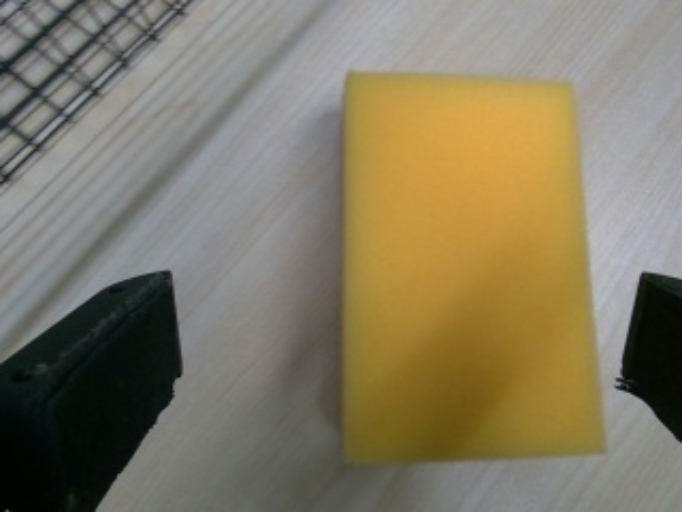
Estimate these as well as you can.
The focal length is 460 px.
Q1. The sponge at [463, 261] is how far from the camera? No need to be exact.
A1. approx. 13 cm

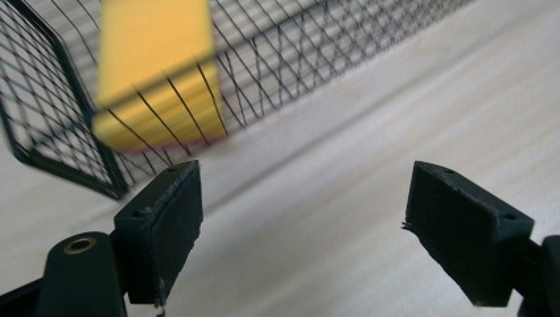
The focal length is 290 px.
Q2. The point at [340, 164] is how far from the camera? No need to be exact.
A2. approx. 18 cm

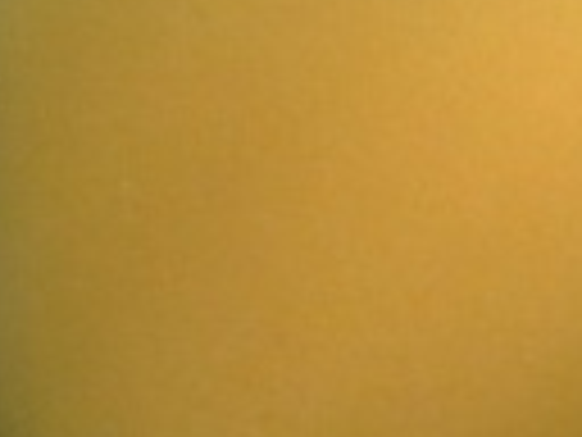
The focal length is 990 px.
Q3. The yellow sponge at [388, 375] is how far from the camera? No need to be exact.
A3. approx. 8 cm

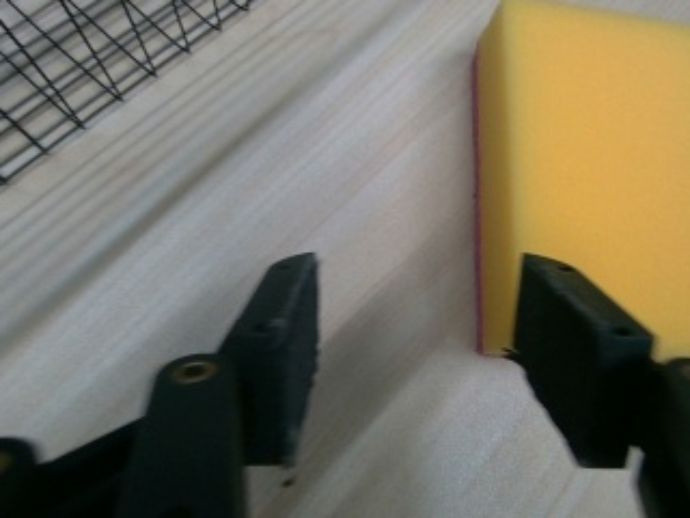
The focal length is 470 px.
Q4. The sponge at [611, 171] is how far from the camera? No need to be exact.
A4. approx. 13 cm

